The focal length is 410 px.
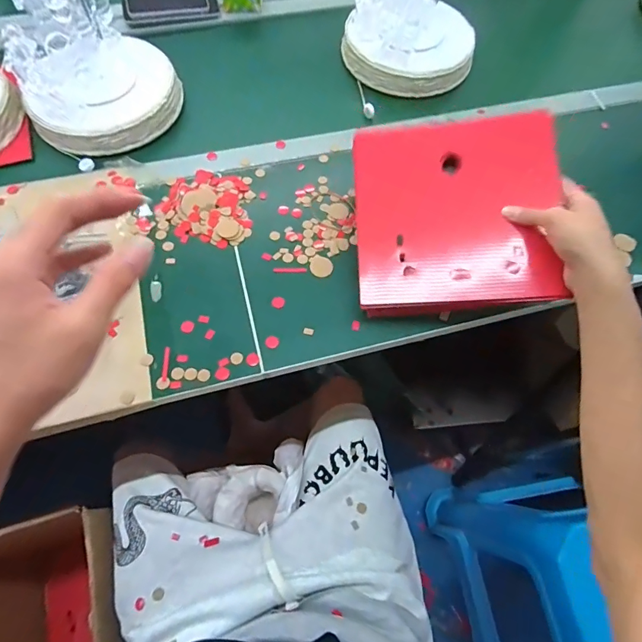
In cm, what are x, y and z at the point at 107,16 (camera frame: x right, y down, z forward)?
(-35.4, -50.4, 68.6)

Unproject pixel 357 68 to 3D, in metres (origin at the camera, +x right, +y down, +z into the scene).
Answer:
(0.058, -0.403, 0.653)

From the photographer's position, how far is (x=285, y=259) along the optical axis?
0.509 m

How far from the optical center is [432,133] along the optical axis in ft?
1.569

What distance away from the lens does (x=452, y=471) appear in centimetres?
109.5

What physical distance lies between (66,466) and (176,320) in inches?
18.76

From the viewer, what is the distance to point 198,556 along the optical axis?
0.534 m

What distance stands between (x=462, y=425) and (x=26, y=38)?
1.091 m

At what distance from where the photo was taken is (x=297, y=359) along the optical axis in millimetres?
455

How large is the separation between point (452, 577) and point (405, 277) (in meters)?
0.889

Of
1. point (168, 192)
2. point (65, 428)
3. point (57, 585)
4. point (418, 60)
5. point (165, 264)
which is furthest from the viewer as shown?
point (57, 585)

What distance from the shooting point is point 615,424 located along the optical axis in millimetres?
333

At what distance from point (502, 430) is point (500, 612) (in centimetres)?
46.6

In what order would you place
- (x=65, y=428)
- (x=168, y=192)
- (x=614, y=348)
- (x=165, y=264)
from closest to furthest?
1. (x=614, y=348)
2. (x=65, y=428)
3. (x=165, y=264)
4. (x=168, y=192)

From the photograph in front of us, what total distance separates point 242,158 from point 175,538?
0.530 m

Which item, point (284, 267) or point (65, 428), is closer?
point (65, 428)

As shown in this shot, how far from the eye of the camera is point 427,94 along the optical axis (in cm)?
63.9

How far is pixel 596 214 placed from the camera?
0.392 metres

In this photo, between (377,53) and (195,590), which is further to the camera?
(377,53)

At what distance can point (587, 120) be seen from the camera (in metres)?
0.629

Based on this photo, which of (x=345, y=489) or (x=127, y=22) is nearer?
(x=345, y=489)

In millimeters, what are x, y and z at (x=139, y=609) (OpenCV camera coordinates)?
(-227, 359, 505)

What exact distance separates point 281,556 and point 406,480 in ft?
2.068
